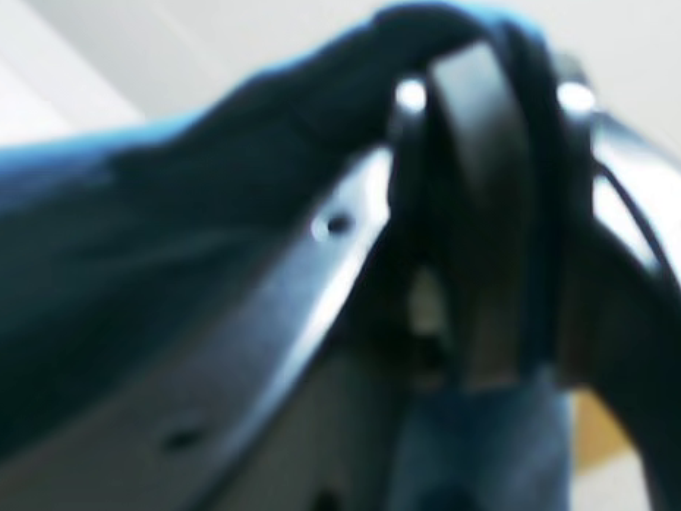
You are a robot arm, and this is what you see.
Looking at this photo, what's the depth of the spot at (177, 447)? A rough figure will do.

0.06 m

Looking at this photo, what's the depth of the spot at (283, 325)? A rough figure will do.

0.08 m

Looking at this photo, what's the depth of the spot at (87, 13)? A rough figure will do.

0.70 m

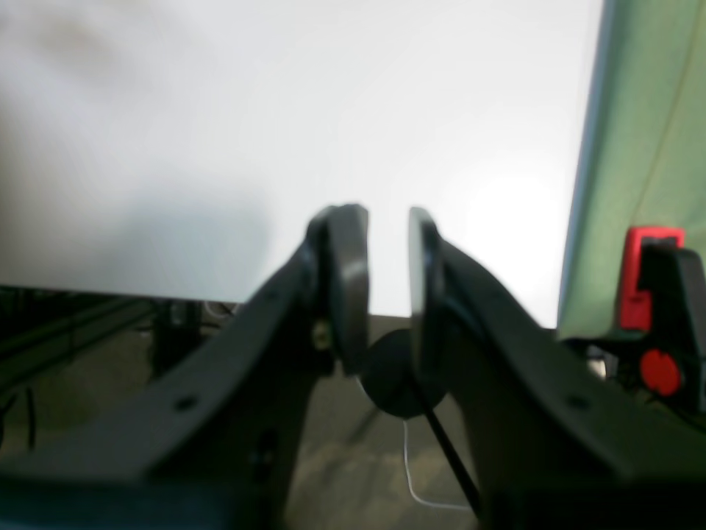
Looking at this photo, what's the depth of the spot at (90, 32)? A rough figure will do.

0.18 m

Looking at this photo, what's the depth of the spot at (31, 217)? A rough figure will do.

0.19 m

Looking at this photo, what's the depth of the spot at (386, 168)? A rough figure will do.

0.19 m

